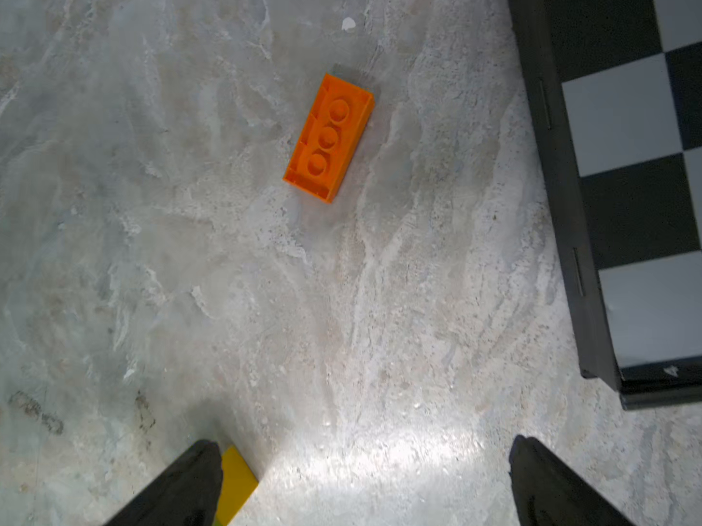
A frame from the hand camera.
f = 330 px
Along the camera's viewing axis, the long orange lego brick near x=342, y=106 is 19 centimetres out.
The lateral correction needed for the long orange lego brick near x=342, y=106 is to the left.
Measured in the wrist cam image, the long orange lego brick near x=342, y=106's vertical distance from the end effector's aim line is 8 centimetres up.
